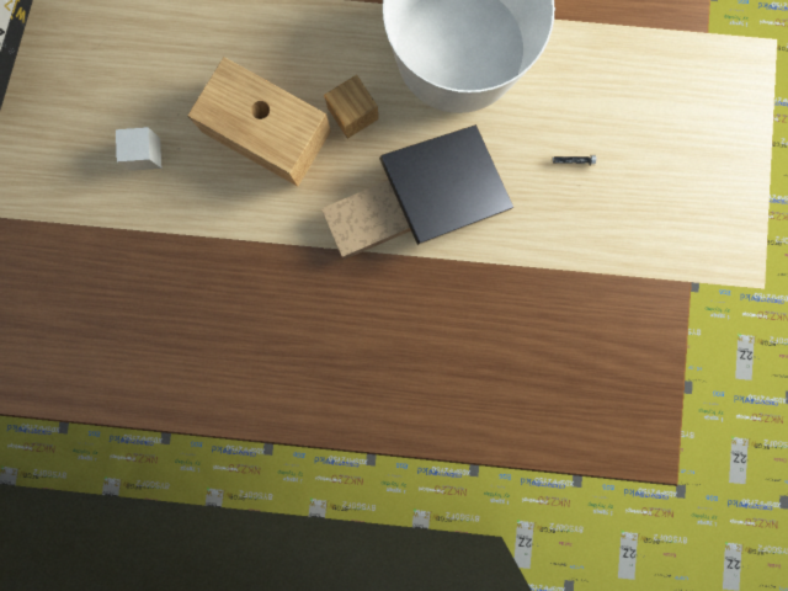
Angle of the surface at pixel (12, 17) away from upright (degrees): 0
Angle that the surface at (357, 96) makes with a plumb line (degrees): 90
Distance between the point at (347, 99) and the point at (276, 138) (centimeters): 6
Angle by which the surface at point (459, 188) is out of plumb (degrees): 73
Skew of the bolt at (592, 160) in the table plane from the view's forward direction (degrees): 90
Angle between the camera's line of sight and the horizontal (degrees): 86
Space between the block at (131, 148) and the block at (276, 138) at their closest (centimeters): 4
